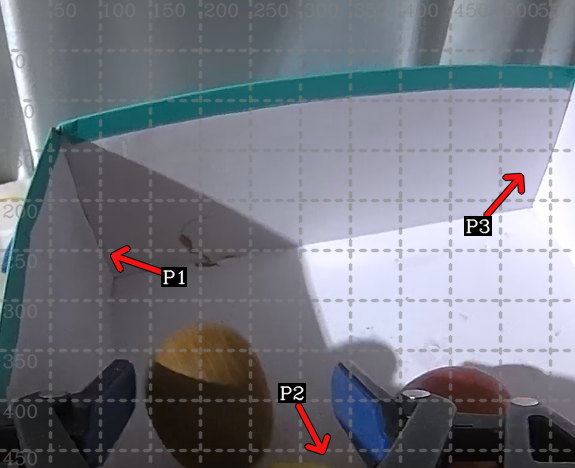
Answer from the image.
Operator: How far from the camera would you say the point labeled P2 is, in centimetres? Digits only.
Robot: 20.5
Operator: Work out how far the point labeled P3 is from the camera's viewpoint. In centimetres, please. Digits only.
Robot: 28.7
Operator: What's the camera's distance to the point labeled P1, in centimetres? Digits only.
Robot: 26.2
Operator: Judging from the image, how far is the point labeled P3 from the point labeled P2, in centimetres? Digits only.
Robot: 20.2
